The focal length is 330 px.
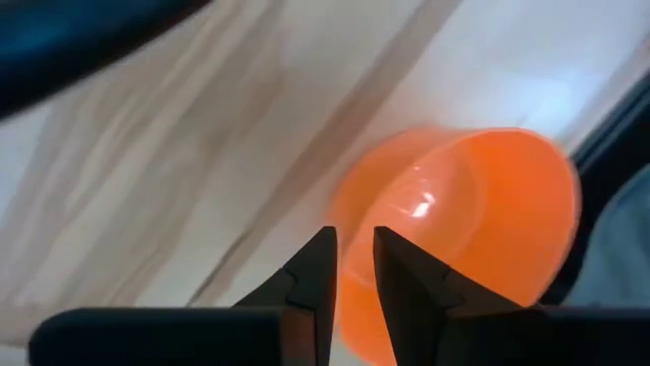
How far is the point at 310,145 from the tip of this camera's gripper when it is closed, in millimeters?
60

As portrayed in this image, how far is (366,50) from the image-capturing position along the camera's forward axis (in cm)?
14.3

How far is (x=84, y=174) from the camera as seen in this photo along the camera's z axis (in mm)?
126

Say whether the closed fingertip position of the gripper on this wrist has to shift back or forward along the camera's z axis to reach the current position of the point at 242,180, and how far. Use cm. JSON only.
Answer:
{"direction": "forward", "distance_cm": 3.9}

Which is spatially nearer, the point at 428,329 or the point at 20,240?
the point at 428,329

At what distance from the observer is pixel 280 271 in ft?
0.240

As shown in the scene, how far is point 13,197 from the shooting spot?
0.121 meters

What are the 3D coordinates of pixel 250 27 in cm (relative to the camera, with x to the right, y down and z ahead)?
(-2.9, -6.0, 12.4)

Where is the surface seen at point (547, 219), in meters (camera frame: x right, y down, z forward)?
(0.097, 0.014, 0.144)

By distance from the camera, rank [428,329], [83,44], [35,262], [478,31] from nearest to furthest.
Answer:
1. [428,329]
2. [83,44]
3. [35,262]
4. [478,31]

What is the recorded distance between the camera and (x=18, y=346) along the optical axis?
144mm

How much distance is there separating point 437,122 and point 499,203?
5.1 centimetres

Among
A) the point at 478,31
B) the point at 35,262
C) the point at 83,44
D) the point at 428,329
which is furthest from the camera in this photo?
the point at 478,31

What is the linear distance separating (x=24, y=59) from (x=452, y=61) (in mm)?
169

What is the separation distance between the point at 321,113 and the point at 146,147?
0.073 m

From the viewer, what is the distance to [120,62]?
0.377ft

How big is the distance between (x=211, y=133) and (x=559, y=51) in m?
0.187

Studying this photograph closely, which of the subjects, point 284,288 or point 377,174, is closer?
point 284,288

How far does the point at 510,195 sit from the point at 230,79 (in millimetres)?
133

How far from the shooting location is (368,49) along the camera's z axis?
0.143 metres

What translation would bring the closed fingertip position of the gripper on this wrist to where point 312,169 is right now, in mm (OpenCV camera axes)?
(-17, -27, 49)

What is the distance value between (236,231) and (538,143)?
13.9 cm

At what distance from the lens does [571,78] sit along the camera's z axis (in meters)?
0.190

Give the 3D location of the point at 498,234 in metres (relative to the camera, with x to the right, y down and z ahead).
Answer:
(0.082, 0.023, 0.157)

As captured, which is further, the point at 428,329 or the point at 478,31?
the point at 478,31

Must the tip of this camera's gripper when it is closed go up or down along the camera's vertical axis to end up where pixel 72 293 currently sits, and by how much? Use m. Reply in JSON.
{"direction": "down", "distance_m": 0.028}

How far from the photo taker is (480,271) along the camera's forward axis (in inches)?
6.27
